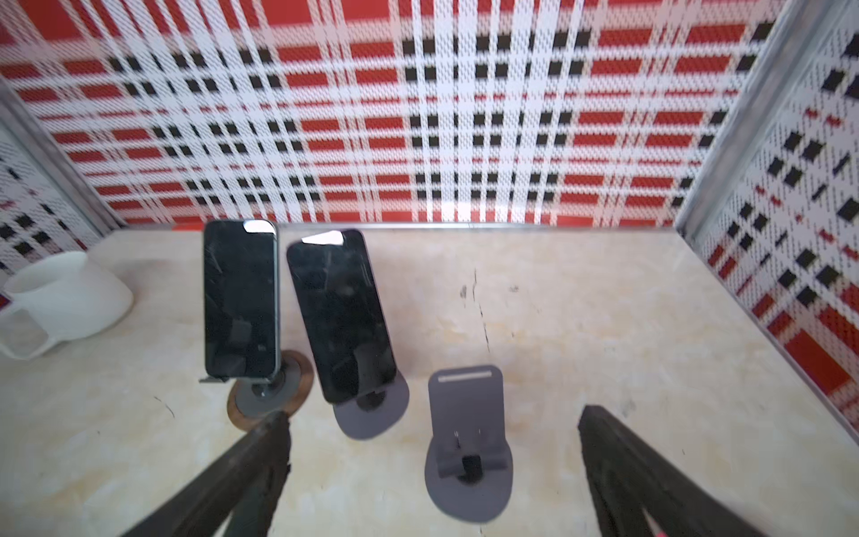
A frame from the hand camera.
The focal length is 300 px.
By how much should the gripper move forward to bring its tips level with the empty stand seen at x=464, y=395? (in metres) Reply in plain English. The forward distance from the fingertips along the approach axis to the empty stand seen at x=464, y=395 is 0.104 metres.
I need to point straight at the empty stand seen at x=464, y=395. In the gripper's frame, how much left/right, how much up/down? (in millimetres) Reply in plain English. Aligning the claw with the empty stand seen at x=464, y=395 in the gripper's own frame takes 23 millimetres right and 101 millimetres down.
